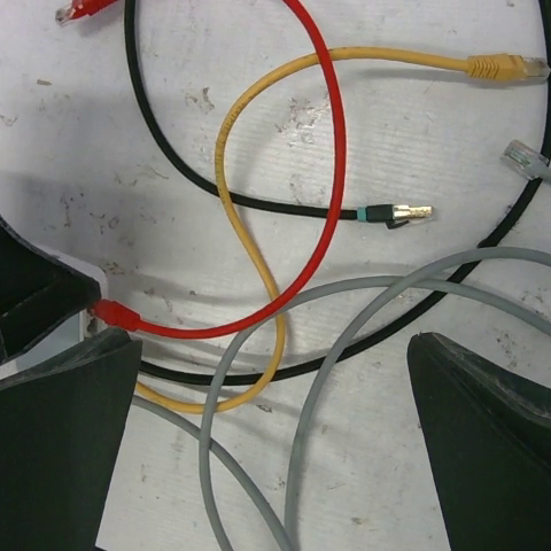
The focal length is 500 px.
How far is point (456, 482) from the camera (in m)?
0.109
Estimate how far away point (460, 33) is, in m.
0.276
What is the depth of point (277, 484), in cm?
34.4
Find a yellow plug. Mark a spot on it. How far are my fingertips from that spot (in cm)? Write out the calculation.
Where the fingertips would meet: pixel (270, 336), depth ≈ 14.9 cm
Yellow plug: pixel (502, 68), depth ≈ 26.0 cm
Forward = object depth - fingertip depth = 26.0 - 14.9 = 11.1 cm
Right of the fingertips ≈ 11.9 cm
Down from the fingertips ≈ -12.7 cm
Straight-line distance = sqrt(forward^2 + right^2 + down^2) = sqrt(11.1^2 + 11.9^2 + (-12.7)^2) = 20.6 cm
